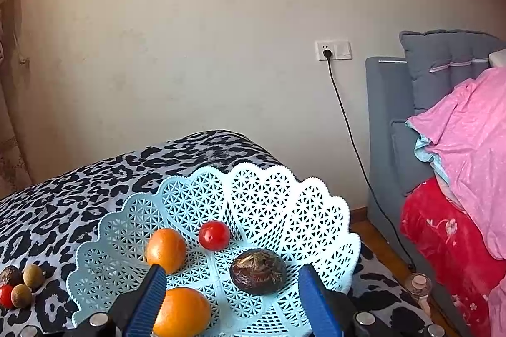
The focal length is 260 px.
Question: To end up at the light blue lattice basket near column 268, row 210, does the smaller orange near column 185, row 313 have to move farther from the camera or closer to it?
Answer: farther

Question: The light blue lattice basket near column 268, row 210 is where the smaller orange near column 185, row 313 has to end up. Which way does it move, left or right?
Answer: right

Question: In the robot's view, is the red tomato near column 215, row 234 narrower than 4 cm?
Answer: yes

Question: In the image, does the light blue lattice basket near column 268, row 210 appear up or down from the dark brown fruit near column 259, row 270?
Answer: up

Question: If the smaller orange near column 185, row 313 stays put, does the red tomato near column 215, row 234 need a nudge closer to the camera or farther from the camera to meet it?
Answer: closer

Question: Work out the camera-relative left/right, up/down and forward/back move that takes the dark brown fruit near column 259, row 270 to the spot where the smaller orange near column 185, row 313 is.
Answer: 4.9 cm left / 2.1 cm down / 3.0 cm back

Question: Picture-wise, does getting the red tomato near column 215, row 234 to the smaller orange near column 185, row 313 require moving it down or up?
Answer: down

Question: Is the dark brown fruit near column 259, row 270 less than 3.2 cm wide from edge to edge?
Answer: no

